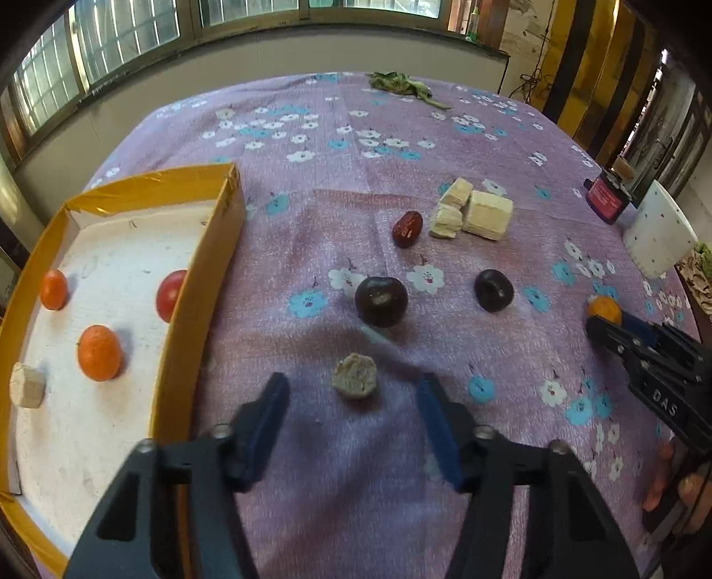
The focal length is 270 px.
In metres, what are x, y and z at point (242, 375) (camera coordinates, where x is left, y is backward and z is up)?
(0.057, -0.133, -0.036)

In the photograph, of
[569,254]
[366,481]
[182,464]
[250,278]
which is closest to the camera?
[182,464]

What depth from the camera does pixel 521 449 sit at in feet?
0.220

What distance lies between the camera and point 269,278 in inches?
6.34

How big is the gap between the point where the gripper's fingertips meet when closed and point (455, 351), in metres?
0.061

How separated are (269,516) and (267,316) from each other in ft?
0.353

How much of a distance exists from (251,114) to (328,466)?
40.6 cm

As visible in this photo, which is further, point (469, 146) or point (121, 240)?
point (469, 146)

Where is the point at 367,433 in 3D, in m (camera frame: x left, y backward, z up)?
(-0.008, -0.122, -0.061)

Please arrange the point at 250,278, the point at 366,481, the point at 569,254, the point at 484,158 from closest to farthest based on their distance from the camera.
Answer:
1. the point at 366,481
2. the point at 250,278
3. the point at 569,254
4. the point at 484,158

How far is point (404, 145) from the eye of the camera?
0.248m

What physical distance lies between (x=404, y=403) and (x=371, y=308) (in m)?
0.051

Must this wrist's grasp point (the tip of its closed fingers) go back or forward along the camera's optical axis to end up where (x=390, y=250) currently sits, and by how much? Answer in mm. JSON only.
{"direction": "forward", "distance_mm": 43}

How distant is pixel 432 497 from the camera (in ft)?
0.349

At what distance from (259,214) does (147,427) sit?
16.5 centimetres

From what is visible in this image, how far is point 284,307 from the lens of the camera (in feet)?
0.492

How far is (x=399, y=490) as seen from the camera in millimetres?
109

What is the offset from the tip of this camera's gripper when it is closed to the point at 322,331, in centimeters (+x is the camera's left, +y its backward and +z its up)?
(1.5, -1.0, 2.2)

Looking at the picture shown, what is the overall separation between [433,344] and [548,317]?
0.094 m

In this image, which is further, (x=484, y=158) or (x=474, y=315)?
(x=484, y=158)

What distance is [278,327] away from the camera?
0.142 metres

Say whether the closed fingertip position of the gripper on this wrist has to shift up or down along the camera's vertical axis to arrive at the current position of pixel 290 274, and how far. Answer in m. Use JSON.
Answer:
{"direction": "up", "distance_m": 0.054}

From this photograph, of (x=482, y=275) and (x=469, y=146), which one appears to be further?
(x=469, y=146)

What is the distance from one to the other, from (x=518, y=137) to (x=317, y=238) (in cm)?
37.9

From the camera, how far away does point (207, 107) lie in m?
0.292

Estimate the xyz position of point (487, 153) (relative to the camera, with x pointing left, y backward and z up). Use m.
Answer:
(-0.161, -0.259, 0.181)

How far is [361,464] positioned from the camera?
0.115 m
